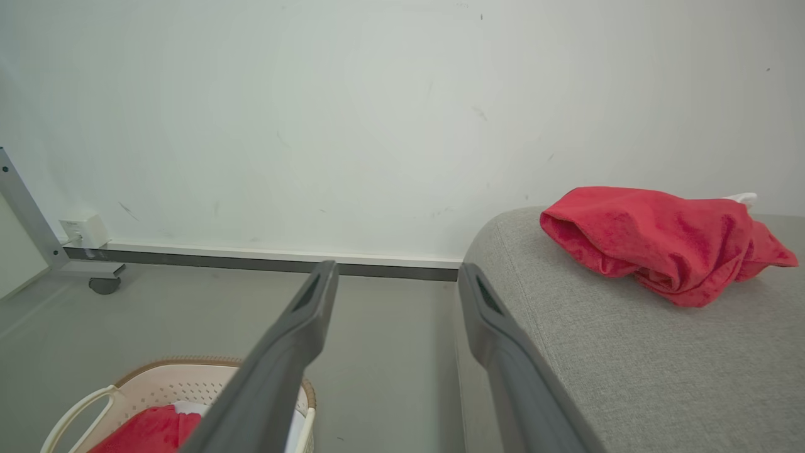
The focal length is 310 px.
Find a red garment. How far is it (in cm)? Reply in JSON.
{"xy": [692, 244], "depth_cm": 23.8}
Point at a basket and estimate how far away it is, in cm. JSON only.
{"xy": [183, 378], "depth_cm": 46.4}
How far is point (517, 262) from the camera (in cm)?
36.5
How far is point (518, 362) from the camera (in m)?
0.070
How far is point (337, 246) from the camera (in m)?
0.817
